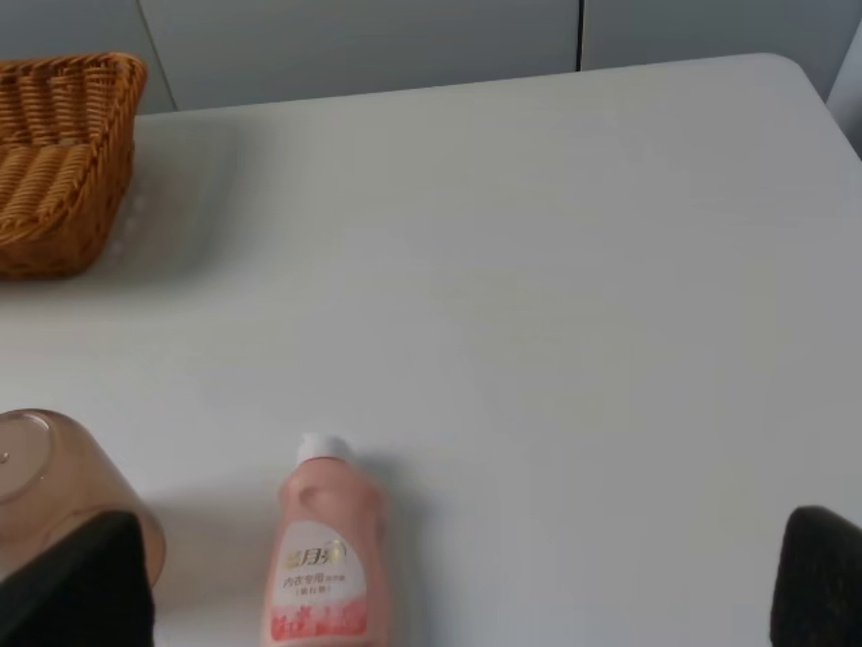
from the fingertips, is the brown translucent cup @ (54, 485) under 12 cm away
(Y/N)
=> N
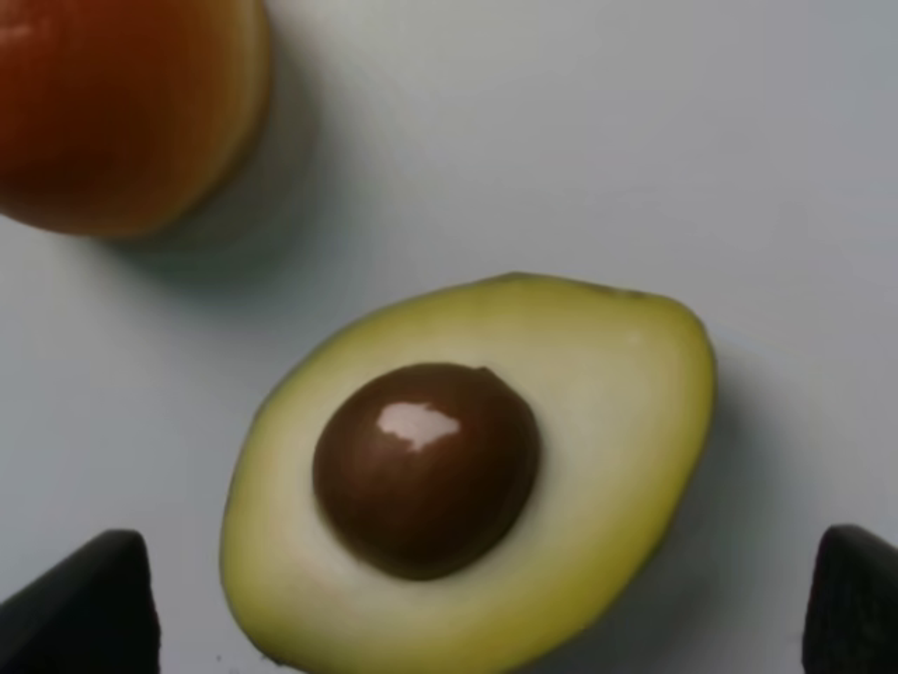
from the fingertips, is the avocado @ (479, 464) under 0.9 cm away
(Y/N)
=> N
